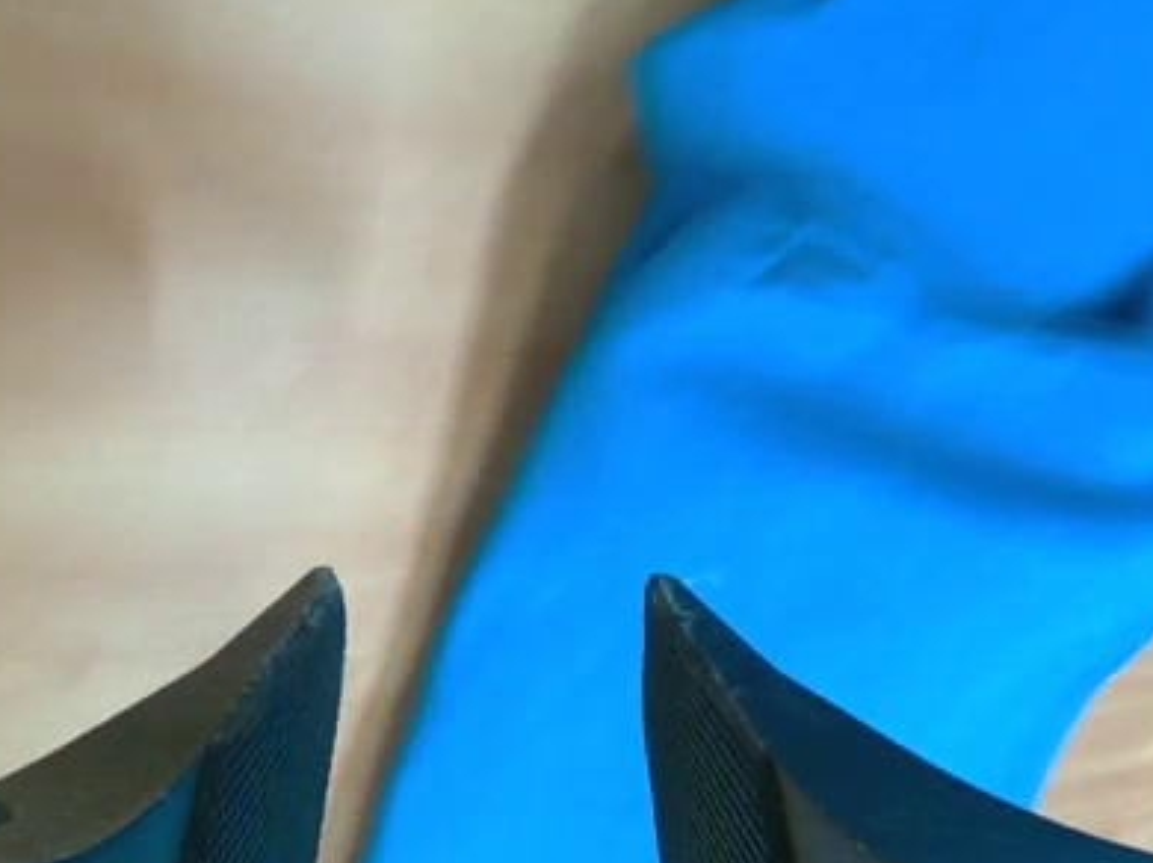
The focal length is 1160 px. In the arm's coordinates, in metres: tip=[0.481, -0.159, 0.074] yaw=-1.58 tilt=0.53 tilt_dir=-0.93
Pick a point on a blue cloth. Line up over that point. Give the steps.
Blue cloth: pixel (1042, 143)
Spot straight below the gripper: (346, 402)
Gap right in the picture ~ 0.139 m
Gap up in the picture ~ 0.031 m
Picture right, in the arm's axes = (cos(yaw), sin(yaw)) = (cos(-1.58), sin(-1.58)) = (-0.009, -1.000)
Picture up, in the arm's axes = (-sin(yaw), cos(yaw)) = (1.000, -0.009)
Move = gap right * picture right + gap up * picture up = 0.139 * (-0.009, -1.000) + 0.031 * (1.000, -0.009) = (0.030, -0.139) m
New position = tip + move = (0.481, -0.159) + (0.030, -0.139) = (0.511, -0.298) m
Length of the move = sqrt(0.030**2 + (-0.139)**2) = 0.142 m
Already lined up (within 0.02 m)? 0.142 >= 0.02, so no
